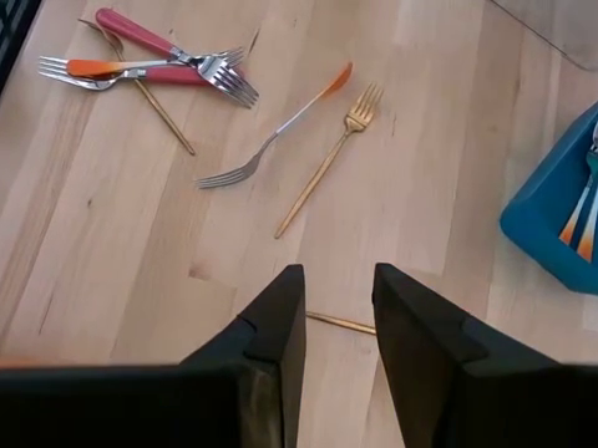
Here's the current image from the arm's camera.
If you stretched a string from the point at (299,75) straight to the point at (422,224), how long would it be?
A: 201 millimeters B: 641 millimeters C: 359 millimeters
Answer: A
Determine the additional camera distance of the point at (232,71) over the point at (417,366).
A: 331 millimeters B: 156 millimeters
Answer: A
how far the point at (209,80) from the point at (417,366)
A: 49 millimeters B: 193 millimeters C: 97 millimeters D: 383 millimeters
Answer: D
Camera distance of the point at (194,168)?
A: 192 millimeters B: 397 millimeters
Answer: B
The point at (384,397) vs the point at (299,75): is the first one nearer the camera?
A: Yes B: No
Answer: A
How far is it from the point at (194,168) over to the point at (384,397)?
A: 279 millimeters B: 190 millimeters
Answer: A
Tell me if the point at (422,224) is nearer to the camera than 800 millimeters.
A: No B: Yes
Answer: B
